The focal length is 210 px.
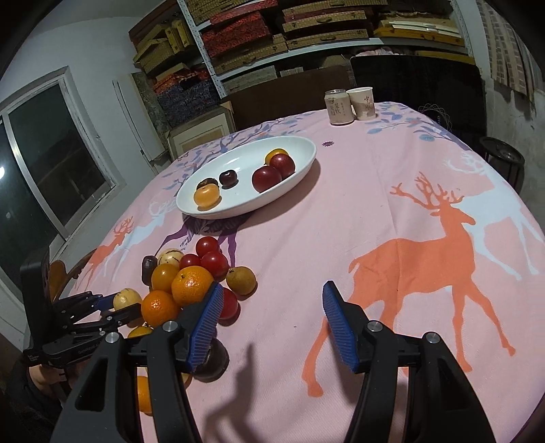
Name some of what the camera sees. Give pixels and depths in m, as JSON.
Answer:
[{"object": "drink can", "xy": [337, 106], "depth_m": 0.434}, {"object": "paper cup", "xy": [362, 103], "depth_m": 0.421}]

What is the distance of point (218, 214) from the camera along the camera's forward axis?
0.870 ft

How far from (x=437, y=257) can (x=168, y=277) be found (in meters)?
0.273

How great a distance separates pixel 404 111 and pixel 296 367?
0.624 meters

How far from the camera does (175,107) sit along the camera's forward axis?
1.423 m

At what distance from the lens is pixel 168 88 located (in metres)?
1.304

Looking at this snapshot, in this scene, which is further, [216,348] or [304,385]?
[216,348]

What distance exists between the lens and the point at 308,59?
3.399 ft

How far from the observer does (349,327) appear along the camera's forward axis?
0.255ft

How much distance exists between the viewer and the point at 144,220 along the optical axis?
0.403 metres

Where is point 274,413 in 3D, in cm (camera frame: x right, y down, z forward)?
(0.0, 12.5, 10.5)

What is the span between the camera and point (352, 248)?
19.2 centimetres

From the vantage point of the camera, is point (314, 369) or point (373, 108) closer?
point (314, 369)

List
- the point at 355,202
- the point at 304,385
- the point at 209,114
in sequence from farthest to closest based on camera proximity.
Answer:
the point at 209,114, the point at 355,202, the point at 304,385

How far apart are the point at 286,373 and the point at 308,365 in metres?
0.017

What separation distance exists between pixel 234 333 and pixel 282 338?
0.146 feet

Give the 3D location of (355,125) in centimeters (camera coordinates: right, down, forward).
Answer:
(20.2, -26.6, 44.5)

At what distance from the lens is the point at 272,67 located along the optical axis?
1.100 meters
